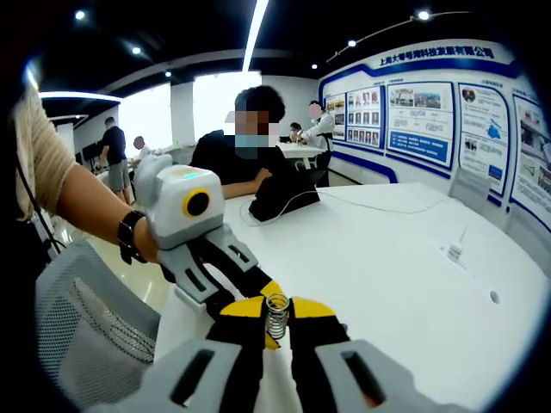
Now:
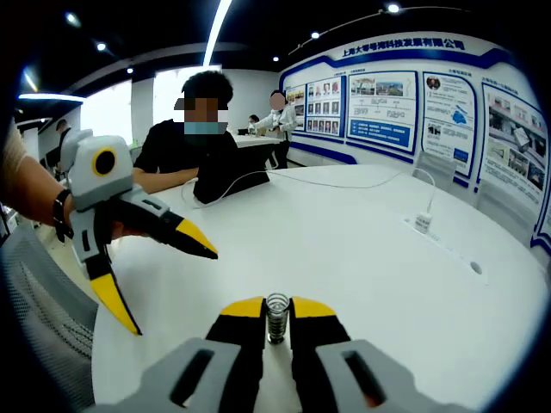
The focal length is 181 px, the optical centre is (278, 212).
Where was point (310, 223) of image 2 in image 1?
[359, 248]
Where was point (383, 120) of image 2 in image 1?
[422, 133]
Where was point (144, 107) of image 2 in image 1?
[184, 109]
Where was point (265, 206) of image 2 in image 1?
[319, 228]
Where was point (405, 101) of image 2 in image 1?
[443, 114]
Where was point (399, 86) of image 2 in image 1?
[436, 98]
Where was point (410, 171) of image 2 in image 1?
[446, 189]
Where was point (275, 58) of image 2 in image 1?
[314, 66]
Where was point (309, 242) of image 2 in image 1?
[359, 267]
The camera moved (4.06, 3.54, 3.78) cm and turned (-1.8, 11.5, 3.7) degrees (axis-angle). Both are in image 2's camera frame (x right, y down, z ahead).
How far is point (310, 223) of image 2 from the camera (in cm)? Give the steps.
In image 1: (359, 248)
Lens distortion: too large to triangulate
Estimated depth ~ 33.4 cm
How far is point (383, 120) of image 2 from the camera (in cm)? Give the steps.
In image 1: (422, 133)
Lens distortion: too large to triangulate
Estimated depth ~ 181.9 cm
